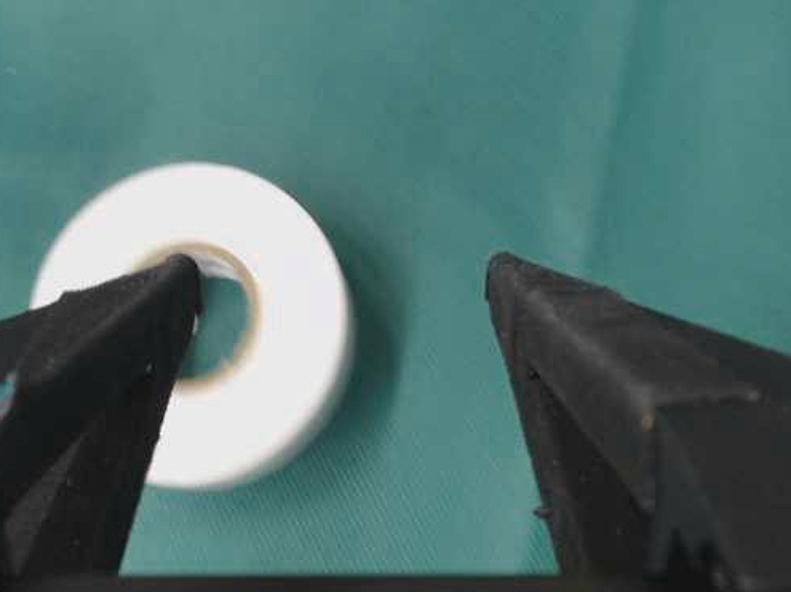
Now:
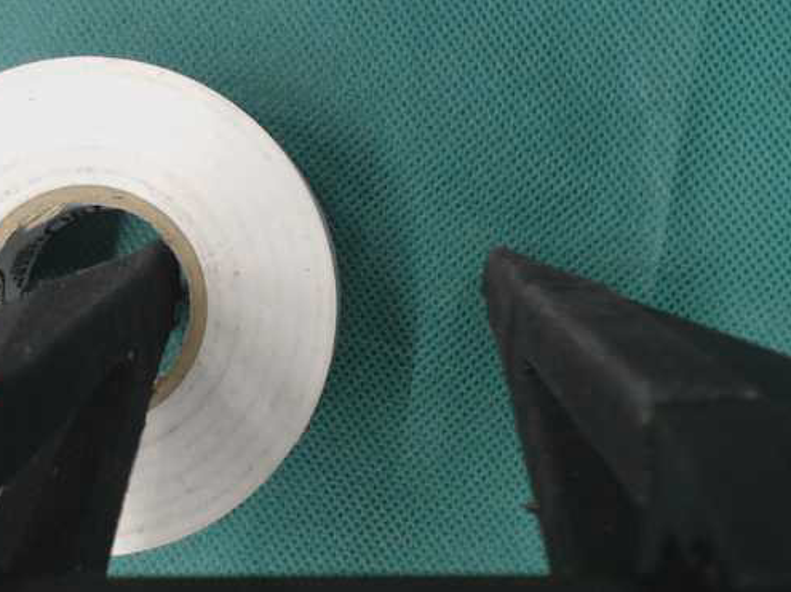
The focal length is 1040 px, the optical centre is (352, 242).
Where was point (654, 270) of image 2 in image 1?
hidden
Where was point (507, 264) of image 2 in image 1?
on the gripper
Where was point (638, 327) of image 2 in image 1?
on the gripper
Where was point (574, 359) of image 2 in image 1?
on the gripper
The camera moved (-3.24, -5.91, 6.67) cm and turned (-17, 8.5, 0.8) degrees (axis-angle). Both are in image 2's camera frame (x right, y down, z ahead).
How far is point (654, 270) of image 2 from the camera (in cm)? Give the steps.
Match in image 1: hidden, so can't triangulate
Depth ≈ 16.8 cm
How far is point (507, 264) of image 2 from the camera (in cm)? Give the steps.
Match in image 1: it moves with the camera, so can't triangulate
Depth ≈ 14.9 cm
